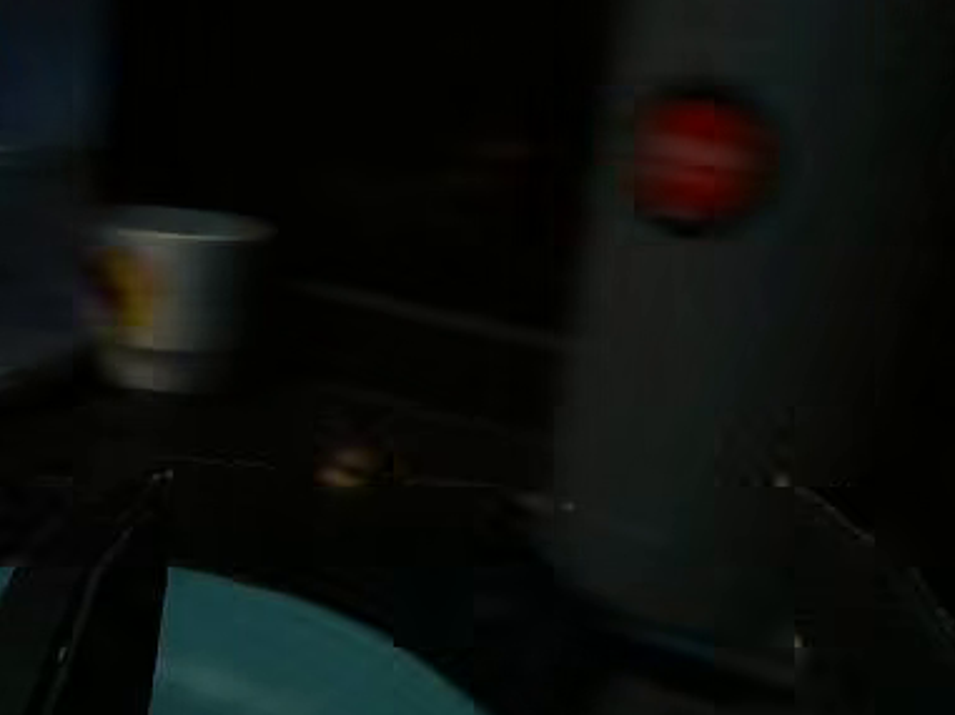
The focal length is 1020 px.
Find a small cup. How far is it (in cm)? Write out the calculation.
Pixel: (174, 267)
Opposite edges: (97, 292), (249, 307)
Apparent size = √((249 - 97)² + (307 - 292)²) = 153 px
Actual size ≈ 7.1 cm
Distance from the camera = focal length × actual size / apparent size = 1020 × 7.1 / 153 = 47.3 cm
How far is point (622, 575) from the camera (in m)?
0.337
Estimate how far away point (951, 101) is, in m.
0.277
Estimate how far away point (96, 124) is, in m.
0.504
